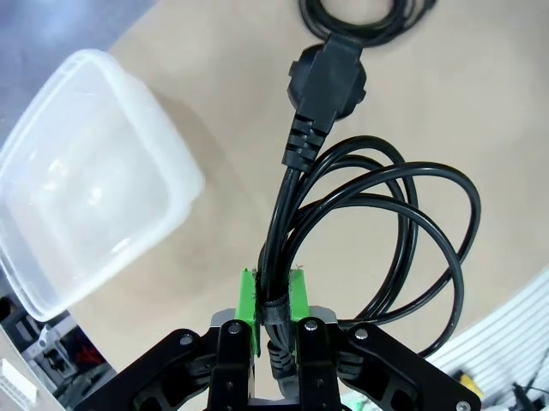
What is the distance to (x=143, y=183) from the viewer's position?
37.5 cm

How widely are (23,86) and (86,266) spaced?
176.9 cm

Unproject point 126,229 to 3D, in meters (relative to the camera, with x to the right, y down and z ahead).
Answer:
(-0.201, 0.026, 0.397)

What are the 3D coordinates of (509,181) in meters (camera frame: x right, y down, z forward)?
(0.295, -0.038, 0.308)

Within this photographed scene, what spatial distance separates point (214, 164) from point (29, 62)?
190.4 cm

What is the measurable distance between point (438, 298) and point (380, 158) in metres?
0.20

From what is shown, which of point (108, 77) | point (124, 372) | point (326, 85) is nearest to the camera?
point (124, 372)

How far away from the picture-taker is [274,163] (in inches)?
13.84

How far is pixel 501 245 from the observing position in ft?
1.07

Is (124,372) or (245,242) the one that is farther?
(245,242)

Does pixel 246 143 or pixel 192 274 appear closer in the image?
pixel 246 143

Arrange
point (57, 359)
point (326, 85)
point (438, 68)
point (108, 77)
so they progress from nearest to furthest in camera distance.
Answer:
point (326, 85) < point (108, 77) < point (438, 68) < point (57, 359)

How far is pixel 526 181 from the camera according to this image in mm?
303

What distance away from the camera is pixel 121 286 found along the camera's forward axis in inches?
16.83

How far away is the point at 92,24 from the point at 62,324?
1506 millimetres

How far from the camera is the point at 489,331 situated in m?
0.50

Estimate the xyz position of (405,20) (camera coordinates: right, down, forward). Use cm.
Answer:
(15.0, -21.6, 28.4)

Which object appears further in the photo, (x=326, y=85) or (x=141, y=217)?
(x=141, y=217)

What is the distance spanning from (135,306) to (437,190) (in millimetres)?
450

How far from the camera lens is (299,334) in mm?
101

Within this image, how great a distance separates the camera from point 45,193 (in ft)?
1.28

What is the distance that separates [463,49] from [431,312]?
336 mm

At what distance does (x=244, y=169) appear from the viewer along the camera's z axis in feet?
1.18
